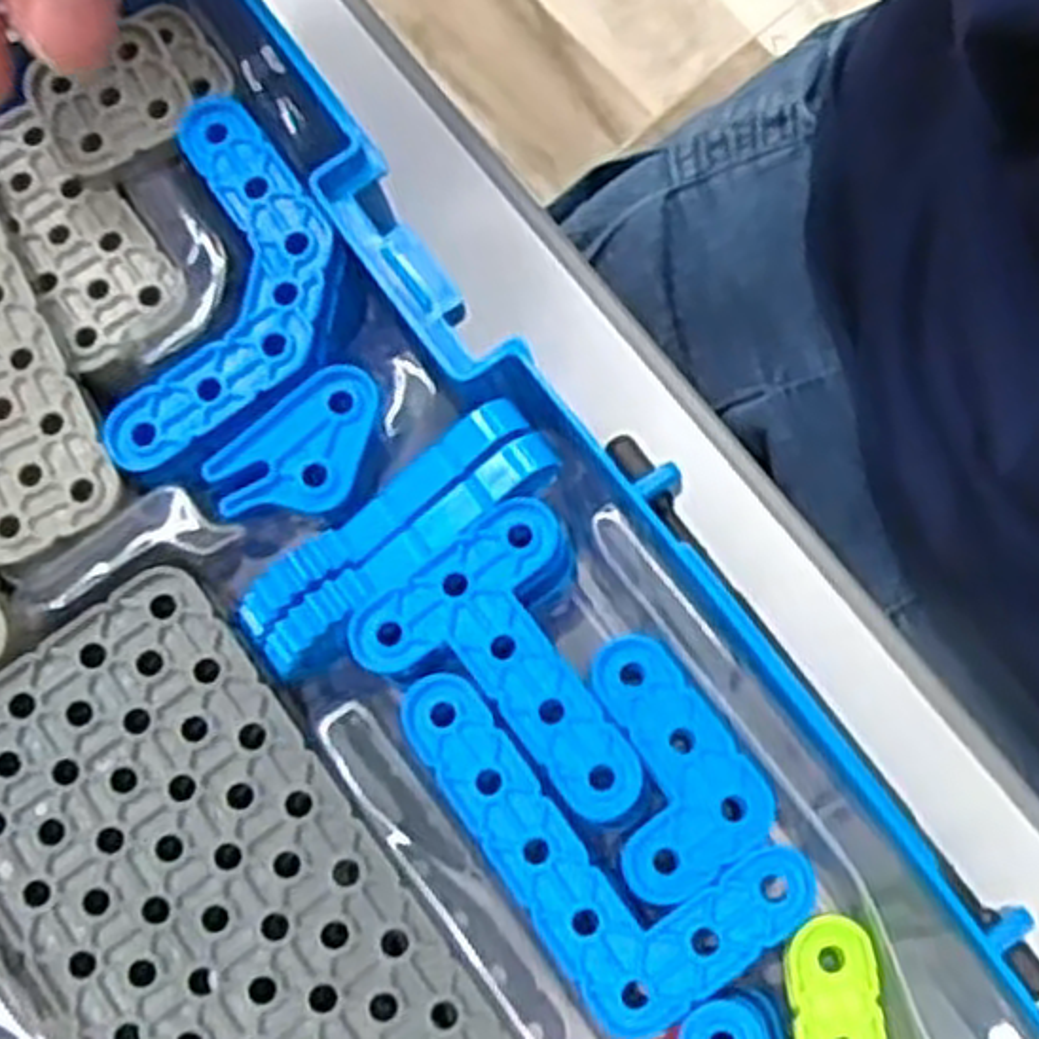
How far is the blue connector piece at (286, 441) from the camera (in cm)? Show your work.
Edge pixels: (215, 517), (379, 386)
Physical span: about 3.4 cm
Apparent span = sqrt((379 - 215)^2 + (517 - 386)^2) = 210 px
Focal length: about 1340 px
Depth = focal length * physical span / apparent span = 1340 * 3.4 / 210 = 21.7 cm
